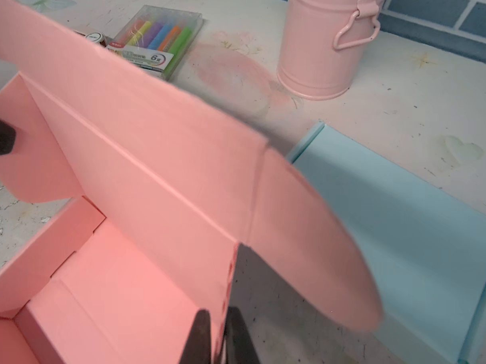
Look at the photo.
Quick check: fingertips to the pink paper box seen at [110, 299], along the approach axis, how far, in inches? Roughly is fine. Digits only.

3

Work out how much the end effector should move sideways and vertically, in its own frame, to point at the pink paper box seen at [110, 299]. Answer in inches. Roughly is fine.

left 3; down 4

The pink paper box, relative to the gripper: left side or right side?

left

